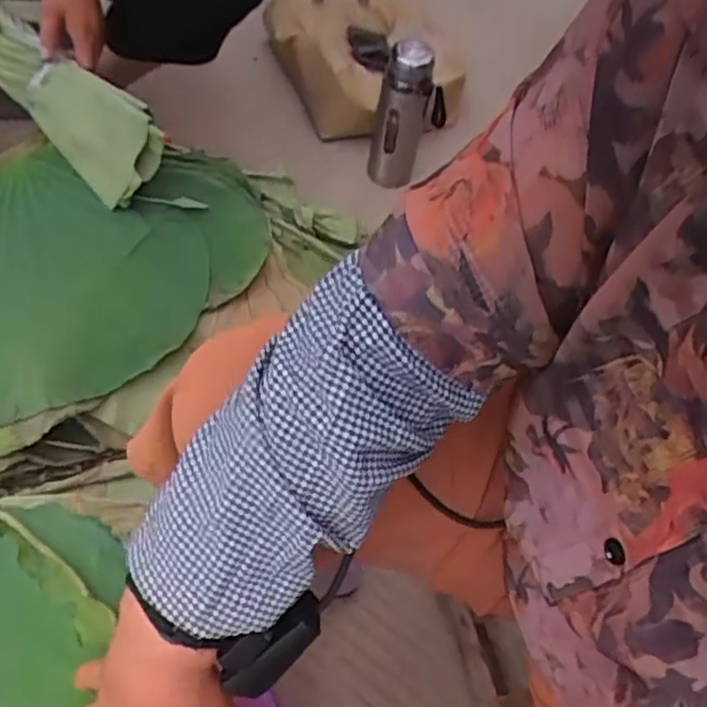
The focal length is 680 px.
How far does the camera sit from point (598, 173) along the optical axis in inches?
10.79

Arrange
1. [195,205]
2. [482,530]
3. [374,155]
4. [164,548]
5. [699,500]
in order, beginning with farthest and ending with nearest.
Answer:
[374,155], [195,205], [482,530], [164,548], [699,500]

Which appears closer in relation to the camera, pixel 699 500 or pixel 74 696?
pixel 699 500

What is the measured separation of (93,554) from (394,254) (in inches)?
17.22

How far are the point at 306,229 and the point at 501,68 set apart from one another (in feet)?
1.80

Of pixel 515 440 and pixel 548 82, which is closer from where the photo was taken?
pixel 548 82

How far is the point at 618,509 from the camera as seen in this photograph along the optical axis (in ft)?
1.04

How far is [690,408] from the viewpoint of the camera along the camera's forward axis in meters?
0.27

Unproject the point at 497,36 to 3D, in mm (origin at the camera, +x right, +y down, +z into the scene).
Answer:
(262, -575, 1223)

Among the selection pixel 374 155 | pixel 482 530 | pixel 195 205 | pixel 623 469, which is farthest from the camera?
pixel 374 155

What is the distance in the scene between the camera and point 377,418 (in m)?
0.34

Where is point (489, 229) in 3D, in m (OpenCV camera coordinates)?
(0.060, -0.055, 0.299)

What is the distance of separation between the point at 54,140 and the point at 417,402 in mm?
814

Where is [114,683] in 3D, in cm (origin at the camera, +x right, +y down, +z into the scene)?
(-14.8, 20.4, 41.8)

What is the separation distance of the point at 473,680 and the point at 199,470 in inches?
21.20

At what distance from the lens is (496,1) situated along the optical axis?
116.6cm

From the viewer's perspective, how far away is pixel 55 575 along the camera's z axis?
0.56 meters

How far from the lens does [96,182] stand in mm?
963

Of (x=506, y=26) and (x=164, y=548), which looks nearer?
(x=164, y=548)

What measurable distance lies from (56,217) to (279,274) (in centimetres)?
31.6

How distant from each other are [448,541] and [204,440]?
0.20 metres

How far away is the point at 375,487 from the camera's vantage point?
13.70 inches

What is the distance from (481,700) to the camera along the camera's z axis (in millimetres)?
750
